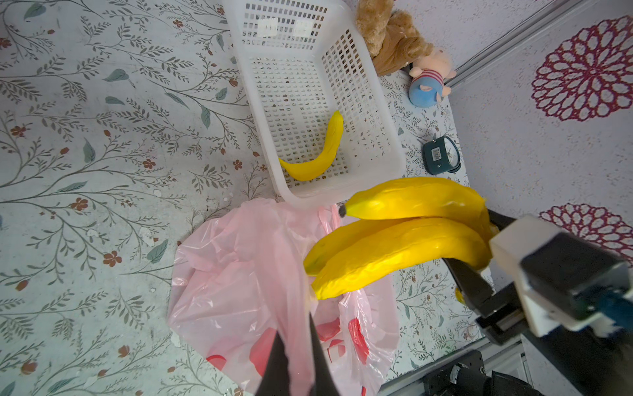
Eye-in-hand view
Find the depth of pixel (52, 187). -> 0.270 meters
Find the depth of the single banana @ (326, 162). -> 0.428 meters
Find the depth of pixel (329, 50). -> 0.463 meters
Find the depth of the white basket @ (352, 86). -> 0.451 meters
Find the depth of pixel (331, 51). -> 0.461 meters
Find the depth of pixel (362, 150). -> 0.456 meters
